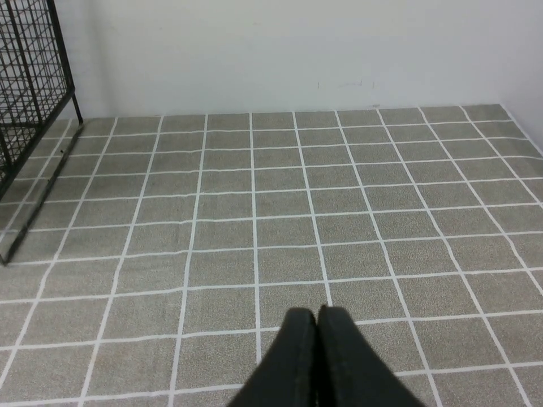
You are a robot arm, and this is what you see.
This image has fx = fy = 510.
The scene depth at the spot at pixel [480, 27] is 0.538 m.
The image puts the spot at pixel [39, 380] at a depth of 0.306 m.
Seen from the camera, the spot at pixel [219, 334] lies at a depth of 0.331 m.
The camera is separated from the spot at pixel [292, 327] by 0.112 m.
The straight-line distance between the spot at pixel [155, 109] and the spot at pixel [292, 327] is 0.500 m.
